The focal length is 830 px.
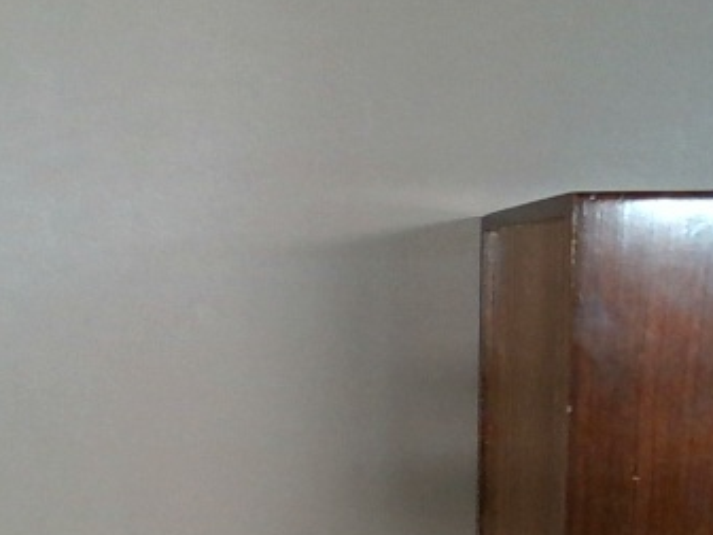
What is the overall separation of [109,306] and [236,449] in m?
0.151

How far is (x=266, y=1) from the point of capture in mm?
642

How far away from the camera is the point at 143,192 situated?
63.4 centimetres

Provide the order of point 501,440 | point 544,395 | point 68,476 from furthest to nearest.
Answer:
point 68,476, point 501,440, point 544,395

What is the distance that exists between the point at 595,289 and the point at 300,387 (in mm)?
272

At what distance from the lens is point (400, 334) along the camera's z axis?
64.8cm

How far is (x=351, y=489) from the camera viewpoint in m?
0.644

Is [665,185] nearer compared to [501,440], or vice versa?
[501,440]

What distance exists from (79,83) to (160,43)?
69 millimetres

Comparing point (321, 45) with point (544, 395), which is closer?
point (544, 395)

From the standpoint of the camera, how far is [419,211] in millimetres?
650

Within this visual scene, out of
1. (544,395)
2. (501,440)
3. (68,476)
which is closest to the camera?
(544,395)

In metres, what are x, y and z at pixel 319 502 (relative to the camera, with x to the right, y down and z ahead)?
(-0.030, 0.187, 0.642)

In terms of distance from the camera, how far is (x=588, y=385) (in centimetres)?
44.4

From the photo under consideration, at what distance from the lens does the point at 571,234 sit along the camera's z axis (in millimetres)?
448

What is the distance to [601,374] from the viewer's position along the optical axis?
0.444 metres

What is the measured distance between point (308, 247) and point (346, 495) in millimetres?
199

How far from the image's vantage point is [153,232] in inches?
24.97

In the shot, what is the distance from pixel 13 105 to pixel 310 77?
0.229m

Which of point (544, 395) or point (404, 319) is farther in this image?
point (404, 319)

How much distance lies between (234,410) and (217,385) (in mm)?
24

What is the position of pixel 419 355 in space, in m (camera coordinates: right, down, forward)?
(0.048, 0.070, 0.649)

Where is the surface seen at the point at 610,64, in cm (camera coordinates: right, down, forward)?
(18.9, -15.1, 66.2)
